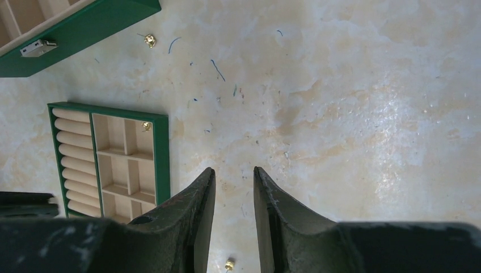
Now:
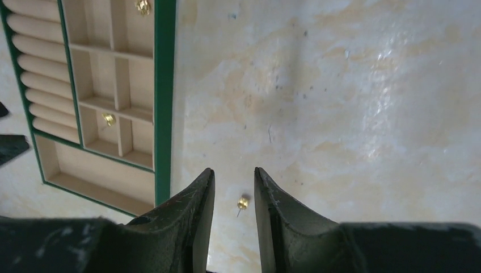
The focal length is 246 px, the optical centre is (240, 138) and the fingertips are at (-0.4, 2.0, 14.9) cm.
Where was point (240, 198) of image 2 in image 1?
[227, 261]
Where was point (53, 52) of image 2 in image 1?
[85, 155]
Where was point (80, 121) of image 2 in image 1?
[102, 202]
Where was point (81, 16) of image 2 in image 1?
[106, 131]
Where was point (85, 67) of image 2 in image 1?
[107, 165]
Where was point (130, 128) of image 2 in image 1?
[140, 208]
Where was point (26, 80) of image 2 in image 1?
[65, 174]
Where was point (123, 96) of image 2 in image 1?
[134, 185]
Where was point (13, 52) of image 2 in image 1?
[58, 155]
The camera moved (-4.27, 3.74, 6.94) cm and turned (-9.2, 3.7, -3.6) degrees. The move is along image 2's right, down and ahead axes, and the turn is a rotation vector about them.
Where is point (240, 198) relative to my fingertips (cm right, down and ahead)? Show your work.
Same point in image 1: (227, 261)
Lens distortion: small
With the camera's turn undone = (227, 261) rotated by (9.2, -3.7, 3.6) degrees = (206, 214)
Shift in x = 206 - 240 = -34 px
Pixels from centre = 206 - 240 = -34 px
Depth = (focal length * move right - pixels from centre * move ahead) / shift = (246 * (-4.27) - (-34) * 6.94) / (-34) = (-1050.42 - (-235.96)) / (-34) = -814.46 / (-34) = 24.0 cm
Right of the camera = (x - centre x) * depth / focal length = (240 - 240) * 24.0 / 246 = 0.0 cm
Down from the camera = (y - centre y) * depth / focal length = (198 - 138) * 24.0 / 246 = 5.9 cm
From the fingertips = (right, down, depth) - fingertips = (0.0, 5.9, 24.0) - (-0.4, 2.0, 14.9) = (0.4, 3.9, 9.1) cm
Between the fingers? no
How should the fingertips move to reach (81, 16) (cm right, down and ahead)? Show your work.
Same point in image 1: (106, 131)
Lens distortion: small
With the camera's turn undone = (106, 131) rotated by (9.2, -3.7, 3.6) degrees = (84, 80)
Shift in y = 80 - 16 = 64 px
Pixels from centre = 80 - 138 = -58 px
Depth = (focal length * move down - pixels from centre * move ahead) / shift = (246 * 3.74 - (-58) * 6.94) / 64 = (920.04 - (-402.52)) / 64 = 1322.56 / 64 = 20.7 cm
Right of the camera ~ -13.6 cm
Down from the camera ~ -10.3 cm
From the fingertips = (right, down, depth) - fingertips = (-13.6, -10.3, 20.7) - (-0.4, 2.0, 14.9) = (-13.2, -12.3, 5.8) cm
Between the fingers? no
